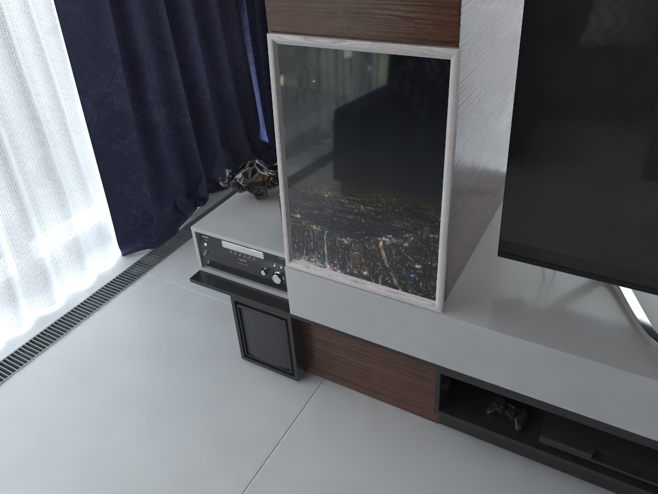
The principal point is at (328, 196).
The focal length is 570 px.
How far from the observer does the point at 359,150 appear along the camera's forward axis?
1.45 metres

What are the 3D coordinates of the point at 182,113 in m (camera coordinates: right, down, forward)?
(-0.73, -0.41, 2.83)

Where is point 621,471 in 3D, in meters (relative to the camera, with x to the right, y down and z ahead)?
(0.75, 0.71, 1.46)

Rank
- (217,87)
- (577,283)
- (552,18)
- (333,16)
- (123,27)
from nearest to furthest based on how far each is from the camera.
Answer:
(552,18), (333,16), (577,283), (123,27), (217,87)

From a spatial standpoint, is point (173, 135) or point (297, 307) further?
point (173, 135)

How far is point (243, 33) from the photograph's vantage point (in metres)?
3.21

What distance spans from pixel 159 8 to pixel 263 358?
161cm

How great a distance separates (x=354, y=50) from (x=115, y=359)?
5.01 feet

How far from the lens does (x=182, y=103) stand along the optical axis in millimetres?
2802

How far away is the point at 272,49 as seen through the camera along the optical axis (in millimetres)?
1438

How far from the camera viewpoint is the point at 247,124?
3420 mm

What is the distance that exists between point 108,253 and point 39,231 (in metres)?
0.38

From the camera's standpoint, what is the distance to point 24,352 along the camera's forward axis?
2.23 meters

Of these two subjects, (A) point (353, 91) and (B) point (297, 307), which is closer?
(A) point (353, 91)

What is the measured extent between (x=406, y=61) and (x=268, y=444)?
1.25 metres

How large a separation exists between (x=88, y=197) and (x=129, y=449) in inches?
45.1

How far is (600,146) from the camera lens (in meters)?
1.31

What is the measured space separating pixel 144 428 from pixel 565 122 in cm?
158

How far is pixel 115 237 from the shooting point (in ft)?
8.97

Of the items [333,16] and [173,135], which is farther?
[173,135]

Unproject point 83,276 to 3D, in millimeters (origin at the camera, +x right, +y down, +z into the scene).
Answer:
(-1095, 356, 2529)

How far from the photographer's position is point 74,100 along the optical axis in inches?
93.2

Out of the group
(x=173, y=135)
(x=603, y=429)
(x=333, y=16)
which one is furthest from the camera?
(x=173, y=135)
